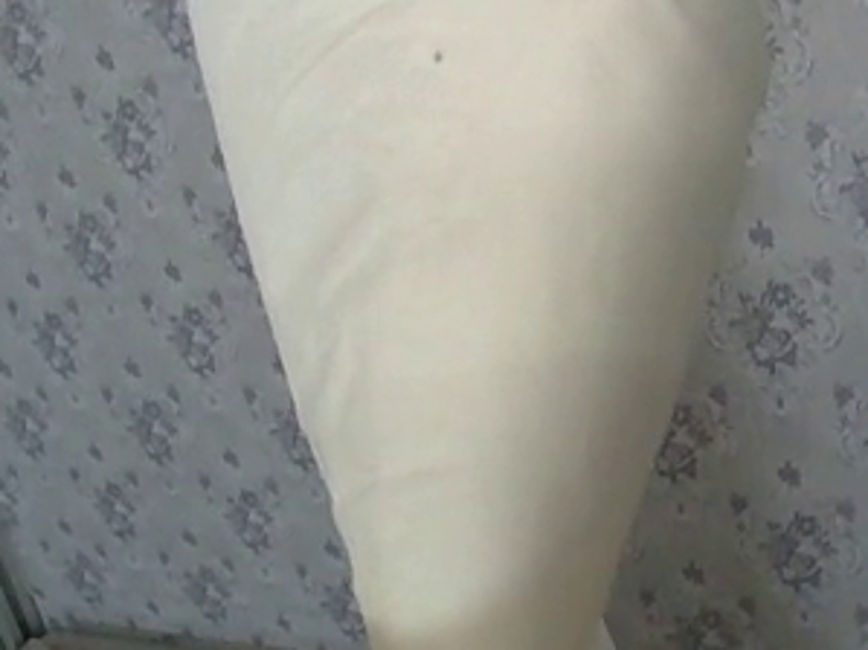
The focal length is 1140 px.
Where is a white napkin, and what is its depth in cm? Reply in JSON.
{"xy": [483, 53], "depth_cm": 6.4}
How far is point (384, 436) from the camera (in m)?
0.063
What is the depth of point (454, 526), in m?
0.061
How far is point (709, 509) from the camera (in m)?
0.599
